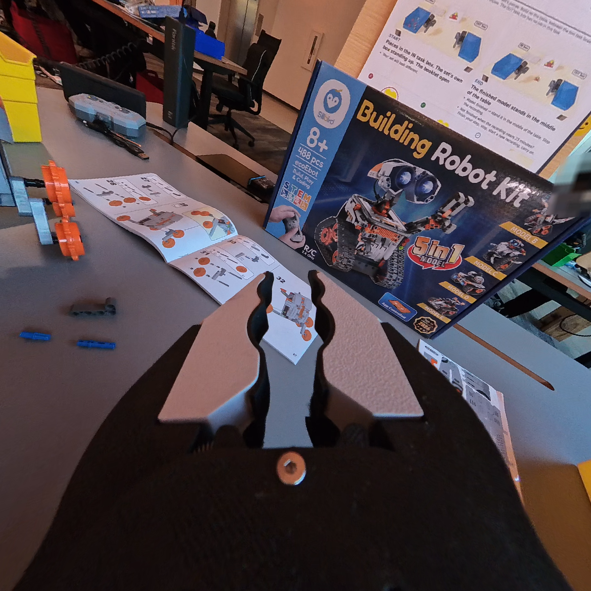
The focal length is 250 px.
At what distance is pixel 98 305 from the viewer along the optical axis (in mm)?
214

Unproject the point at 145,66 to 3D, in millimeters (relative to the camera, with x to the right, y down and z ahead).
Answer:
(-1499, -2283, 2477)

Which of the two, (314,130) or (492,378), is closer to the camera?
(314,130)

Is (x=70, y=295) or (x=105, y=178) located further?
(x=105, y=178)

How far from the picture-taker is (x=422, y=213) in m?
0.297

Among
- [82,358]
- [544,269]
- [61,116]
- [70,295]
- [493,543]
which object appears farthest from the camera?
[544,269]

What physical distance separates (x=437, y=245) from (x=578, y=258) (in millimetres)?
1847

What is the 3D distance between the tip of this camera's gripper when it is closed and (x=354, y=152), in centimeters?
22.9

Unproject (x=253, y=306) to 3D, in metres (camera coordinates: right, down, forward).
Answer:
(-0.018, 0.005, 0.104)

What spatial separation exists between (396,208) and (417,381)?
0.284m

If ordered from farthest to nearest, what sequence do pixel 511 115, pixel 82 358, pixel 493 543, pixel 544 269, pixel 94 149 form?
pixel 544 269 → pixel 94 149 → pixel 511 115 → pixel 82 358 → pixel 493 543

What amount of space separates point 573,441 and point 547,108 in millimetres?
444

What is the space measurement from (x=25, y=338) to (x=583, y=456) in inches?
24.58

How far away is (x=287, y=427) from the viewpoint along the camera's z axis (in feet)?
0.690

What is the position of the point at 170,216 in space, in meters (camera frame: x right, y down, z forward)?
(-0.166, -0.105, 0.329)

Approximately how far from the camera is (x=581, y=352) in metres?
2.312

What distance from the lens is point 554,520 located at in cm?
24.4

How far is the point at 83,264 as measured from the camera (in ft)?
0.798

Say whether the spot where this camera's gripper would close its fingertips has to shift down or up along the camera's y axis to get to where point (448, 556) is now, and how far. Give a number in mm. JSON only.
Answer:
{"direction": "down", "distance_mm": 55}

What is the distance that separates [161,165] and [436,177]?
438 millimetres

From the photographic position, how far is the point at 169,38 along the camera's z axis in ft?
1.621

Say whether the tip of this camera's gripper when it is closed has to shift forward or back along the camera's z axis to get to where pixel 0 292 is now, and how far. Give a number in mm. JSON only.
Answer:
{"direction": "forward", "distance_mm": 44}

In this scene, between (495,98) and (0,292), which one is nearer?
(0,292)

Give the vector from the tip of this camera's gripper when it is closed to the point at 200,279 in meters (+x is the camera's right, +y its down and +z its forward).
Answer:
(-0.105, -0.005, 0.125)

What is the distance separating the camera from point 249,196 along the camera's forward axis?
48.3 centimetres

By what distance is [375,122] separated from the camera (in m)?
0.278

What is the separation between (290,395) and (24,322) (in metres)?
0.219
